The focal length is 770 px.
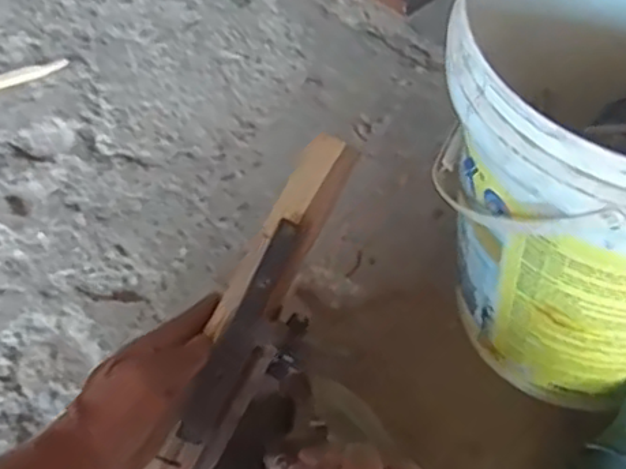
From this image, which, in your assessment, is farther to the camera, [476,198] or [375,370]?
[375,370]

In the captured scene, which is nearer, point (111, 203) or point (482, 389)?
point (482, 389)

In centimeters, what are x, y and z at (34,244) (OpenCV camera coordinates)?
(-30.1, 1.1, 90.8)

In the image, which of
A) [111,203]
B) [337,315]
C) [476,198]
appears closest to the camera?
[476,198]

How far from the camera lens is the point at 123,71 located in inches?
42.64

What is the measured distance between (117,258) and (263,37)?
0.393m

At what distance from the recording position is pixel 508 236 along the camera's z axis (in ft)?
1.858

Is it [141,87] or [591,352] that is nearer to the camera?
[591,352]

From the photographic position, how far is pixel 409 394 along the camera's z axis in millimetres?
756

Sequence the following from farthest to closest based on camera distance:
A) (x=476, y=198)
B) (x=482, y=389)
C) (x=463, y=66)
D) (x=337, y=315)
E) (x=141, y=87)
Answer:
(x=141, y=87)
(x=337, y=315)
(x=482, y=389)
(x=476, y=198)
(x=463, y=66)

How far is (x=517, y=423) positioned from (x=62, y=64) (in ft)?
2.519

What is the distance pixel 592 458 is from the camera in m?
0.617

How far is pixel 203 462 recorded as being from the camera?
1.760ft

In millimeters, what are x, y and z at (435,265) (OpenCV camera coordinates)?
(133, 33, 826)

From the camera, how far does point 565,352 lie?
2.082 feet

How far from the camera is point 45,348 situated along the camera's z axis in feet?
2.734

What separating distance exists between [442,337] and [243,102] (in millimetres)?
430

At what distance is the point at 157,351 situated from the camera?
529mm

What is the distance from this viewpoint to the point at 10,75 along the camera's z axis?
1091mm

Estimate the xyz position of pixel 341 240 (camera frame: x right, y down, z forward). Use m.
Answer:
(0.033, 0.007, 0.869)

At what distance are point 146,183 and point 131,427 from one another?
0.493 metres

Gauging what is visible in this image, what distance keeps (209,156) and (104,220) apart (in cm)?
14.3

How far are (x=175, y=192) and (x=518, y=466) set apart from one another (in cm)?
49.9
